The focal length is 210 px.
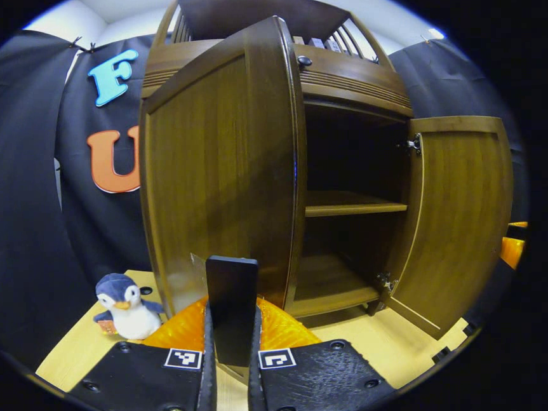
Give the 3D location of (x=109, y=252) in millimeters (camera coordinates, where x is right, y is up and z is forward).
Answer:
(-671, -227, 619)

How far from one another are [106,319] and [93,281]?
1.807 ft

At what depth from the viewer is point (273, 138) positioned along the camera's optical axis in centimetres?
12.8

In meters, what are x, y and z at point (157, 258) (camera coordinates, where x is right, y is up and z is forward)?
(-0.192, -0.102, 0.289)

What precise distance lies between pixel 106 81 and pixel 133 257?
2.887 feet

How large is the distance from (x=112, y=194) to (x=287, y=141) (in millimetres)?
764

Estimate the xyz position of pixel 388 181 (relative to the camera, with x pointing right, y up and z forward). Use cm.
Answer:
(28.4, 6.4, 44.1)

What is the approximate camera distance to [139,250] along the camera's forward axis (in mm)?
665

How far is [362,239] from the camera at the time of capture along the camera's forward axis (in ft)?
1.874

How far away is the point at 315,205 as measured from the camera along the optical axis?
0.360m

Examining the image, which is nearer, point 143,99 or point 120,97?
point 143,99

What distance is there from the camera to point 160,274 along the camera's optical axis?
29.6cm

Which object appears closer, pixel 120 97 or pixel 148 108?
pixel 148 108

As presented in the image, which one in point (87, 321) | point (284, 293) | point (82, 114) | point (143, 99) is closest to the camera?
point (284, 293)

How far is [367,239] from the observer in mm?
543

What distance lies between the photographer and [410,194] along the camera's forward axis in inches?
14.62

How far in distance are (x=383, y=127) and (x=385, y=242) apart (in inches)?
12.58

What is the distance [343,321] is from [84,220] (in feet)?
3.301

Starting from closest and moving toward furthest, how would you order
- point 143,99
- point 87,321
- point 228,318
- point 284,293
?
1. point 228,318
2. point 284,293
3. point 143,99
4. point 87,321

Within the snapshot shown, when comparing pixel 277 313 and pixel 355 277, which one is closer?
pixel 277 313

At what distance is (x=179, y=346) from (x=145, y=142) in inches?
11.56

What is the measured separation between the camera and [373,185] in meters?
0.497

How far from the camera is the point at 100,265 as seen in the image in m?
0.606
